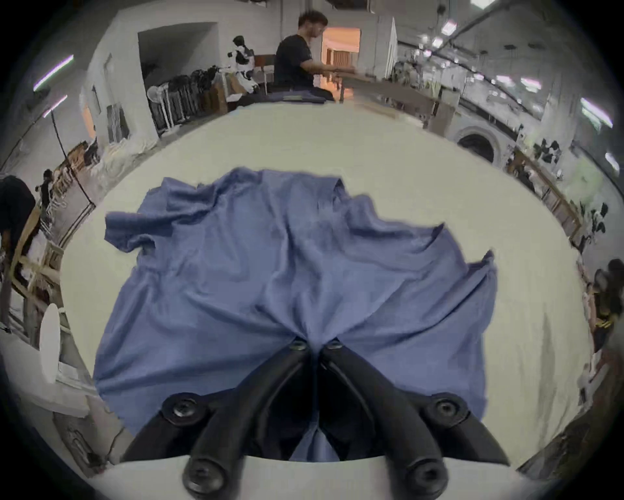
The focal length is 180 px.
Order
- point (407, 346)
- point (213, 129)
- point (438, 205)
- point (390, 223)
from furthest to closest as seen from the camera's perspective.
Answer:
point (213, 129), point (438, 205), point (390, 223), point (407, 346)

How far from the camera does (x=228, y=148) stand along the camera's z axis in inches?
12.80

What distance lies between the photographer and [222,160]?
11.57 inches

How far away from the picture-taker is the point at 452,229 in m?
0.24

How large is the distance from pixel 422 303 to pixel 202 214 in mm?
286

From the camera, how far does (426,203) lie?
0.27 meters

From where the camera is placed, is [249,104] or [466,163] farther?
[249,104]

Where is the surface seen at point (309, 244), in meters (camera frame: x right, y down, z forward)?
(-0.003, -0.005, 0.189)

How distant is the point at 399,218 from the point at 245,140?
35.6cm

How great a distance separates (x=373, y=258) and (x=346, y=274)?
0.04 m

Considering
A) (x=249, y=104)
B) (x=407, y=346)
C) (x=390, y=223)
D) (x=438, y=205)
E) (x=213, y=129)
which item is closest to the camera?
(x=407, y=346)

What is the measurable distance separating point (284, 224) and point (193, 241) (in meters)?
0.11

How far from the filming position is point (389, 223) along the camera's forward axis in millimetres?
214

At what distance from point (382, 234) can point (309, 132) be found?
33.5 cm

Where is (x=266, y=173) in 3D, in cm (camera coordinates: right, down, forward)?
(-6.6, -10.9, 24.5)

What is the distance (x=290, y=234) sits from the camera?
197mm

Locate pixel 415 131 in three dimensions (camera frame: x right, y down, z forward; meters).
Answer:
(0.417, -0.481, 0.576)

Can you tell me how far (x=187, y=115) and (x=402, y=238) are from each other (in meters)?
4.99

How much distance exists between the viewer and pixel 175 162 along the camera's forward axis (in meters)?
0.30

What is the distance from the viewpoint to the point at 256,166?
0.933ft

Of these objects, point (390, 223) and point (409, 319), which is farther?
point (390, 223)

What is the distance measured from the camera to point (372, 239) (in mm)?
208

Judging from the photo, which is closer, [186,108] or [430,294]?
[430,294]
